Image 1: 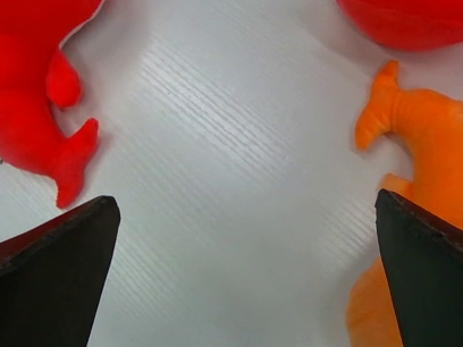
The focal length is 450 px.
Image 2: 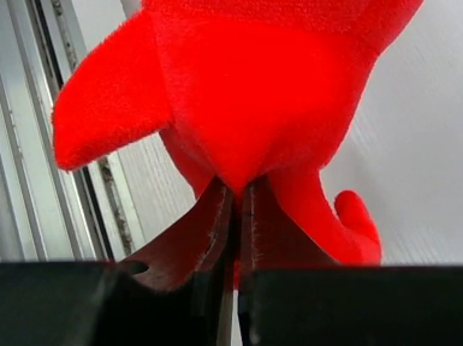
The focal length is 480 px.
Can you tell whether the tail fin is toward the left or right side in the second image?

left

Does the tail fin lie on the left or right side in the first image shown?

left

